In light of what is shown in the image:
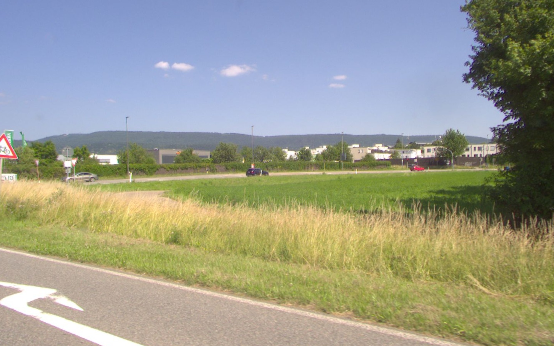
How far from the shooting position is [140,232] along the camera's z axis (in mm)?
9154

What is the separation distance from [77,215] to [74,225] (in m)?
0.53

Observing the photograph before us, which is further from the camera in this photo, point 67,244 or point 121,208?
point 121,208

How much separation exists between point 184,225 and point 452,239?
583 centimetres

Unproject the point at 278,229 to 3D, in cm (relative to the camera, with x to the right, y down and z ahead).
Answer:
(4, 135, 940)

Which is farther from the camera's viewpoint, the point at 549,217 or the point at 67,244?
the point at 549,217

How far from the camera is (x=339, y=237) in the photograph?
7.61 metres

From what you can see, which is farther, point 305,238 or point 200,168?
point 200,168

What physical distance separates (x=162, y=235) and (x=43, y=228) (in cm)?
372

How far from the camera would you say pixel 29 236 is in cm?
899

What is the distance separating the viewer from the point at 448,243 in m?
6.85

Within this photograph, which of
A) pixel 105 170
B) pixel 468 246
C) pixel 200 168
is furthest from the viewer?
pixel 200 168

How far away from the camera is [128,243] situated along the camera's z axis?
8054 mm

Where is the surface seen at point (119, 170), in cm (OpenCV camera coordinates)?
(-2720, -38, 6484)

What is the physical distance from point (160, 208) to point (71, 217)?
247 cm

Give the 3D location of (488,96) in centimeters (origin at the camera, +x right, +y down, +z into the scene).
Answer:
(626, -219, 1128)

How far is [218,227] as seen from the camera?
9.33m

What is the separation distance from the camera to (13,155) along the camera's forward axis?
38.9 ft

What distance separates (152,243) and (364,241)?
4.67 metres

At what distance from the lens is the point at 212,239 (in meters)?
8.42

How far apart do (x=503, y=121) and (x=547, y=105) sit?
3.49 ft

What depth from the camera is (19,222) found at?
35.3 feet

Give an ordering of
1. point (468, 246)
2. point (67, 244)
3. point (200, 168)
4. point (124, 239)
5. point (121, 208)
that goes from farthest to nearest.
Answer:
point (200, 168) > point (121, 208) > point (124, 239) > point (67, 244) > point (468, 246)
